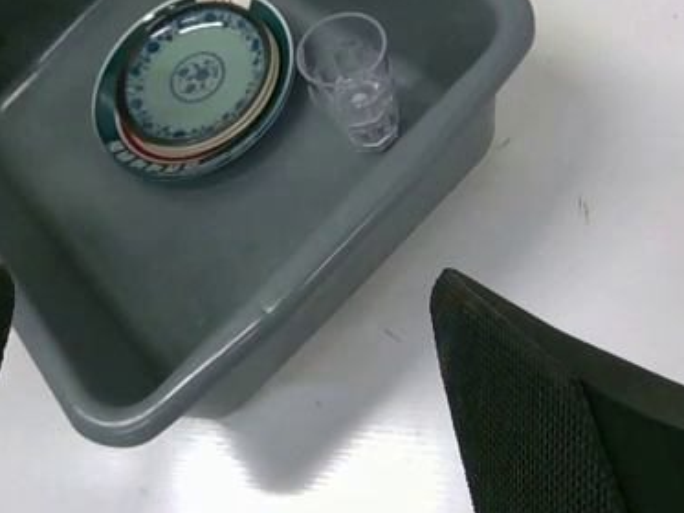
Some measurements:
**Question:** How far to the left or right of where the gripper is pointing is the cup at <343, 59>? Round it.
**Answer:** 0.08 m right

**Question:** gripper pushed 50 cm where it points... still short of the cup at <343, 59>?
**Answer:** nope

